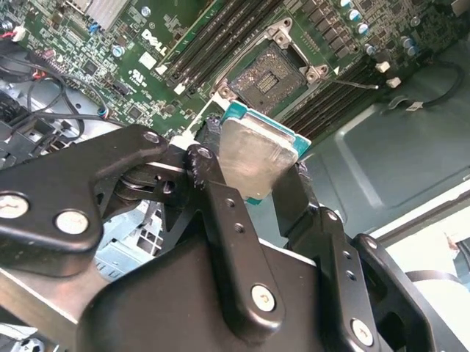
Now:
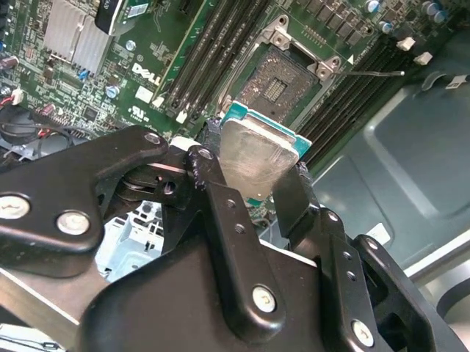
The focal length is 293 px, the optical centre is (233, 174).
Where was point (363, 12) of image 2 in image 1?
[354, 32]
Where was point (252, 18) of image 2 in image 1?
[262, 14]
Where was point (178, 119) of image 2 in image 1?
[175, 90]
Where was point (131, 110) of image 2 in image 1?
[131, 72]
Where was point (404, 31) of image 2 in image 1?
[383, 56]
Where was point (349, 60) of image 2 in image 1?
[335, 70]
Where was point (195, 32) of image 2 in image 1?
[210, 14]
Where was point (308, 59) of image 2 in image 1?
[301, 61]
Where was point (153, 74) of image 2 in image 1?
[160, 43]
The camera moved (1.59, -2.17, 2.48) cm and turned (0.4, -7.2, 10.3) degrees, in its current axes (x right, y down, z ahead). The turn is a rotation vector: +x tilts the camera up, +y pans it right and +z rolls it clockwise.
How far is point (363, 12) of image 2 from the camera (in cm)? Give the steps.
Same point in image 1: (354, 32)
Lens distortion: small
With the camera's turn undone = (354, 32) rotated by (-0.4, 7.2, -10.3) degrees = (369, 3)
Parallax in y = 3 - 12 = -9 px, too small to triangulate
Depth ≈ 22.0 cm
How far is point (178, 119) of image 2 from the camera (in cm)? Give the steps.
Same point in image 1: (175, 90)
Lens distortion: small
With the camera's turn undone = (175, 90) rotated by (-0.4, 7.2, -10.3) degrees = (199, 102)
Parallax in x = 199 - 178 = 21 px
Pixels from centre = 199 - 233 = -34 px
Depth = (focal length · move right - pixels from centre · move ahead) / parallax = (293 · 1.59 - (-34) · 2.48) / 21 = (465.87 - (-84.32)) / 21 = 550.19 / 21 = 26.2 cm
